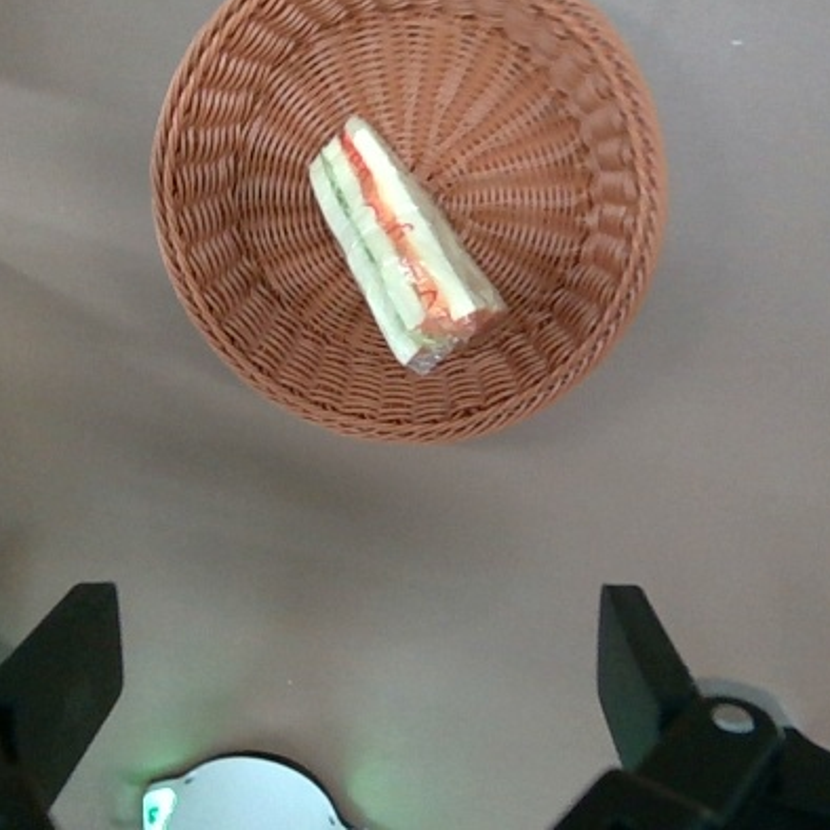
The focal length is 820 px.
the sandwich aperture needed: 5.6 centimeters
